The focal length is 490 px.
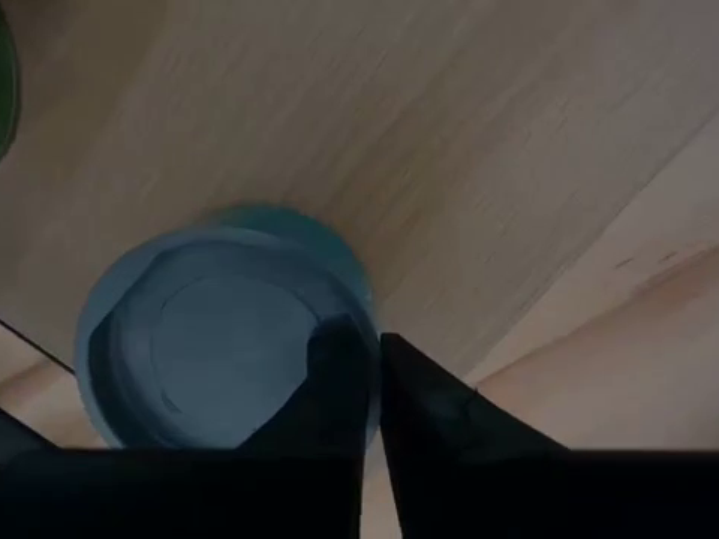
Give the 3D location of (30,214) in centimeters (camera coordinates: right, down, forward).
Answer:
(-8.6, -1.4, 12.2)

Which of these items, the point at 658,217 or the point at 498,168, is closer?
the point at 498,168

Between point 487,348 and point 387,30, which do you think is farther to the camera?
point 487,348

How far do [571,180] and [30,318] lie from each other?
0.148 m

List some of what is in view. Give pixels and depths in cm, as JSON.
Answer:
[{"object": "can", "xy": [216, 352], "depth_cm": 11.5}]

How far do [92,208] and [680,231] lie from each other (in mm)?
290

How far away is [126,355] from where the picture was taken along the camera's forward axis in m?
0.115

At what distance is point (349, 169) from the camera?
0.396 ft

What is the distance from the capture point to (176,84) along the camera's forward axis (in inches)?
4.52

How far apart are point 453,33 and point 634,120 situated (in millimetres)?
48

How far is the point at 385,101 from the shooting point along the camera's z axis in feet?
0.384

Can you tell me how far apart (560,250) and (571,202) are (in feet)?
0.040

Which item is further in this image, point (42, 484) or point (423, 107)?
point (423, 107)

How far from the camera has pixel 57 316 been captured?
0.129 m

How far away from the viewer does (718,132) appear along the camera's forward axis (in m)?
0.262

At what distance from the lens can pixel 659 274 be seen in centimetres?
28.1

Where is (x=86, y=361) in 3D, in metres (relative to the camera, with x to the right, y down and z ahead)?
(-0.063, 0.021, 0.108)

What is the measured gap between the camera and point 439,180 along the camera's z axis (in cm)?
12.2
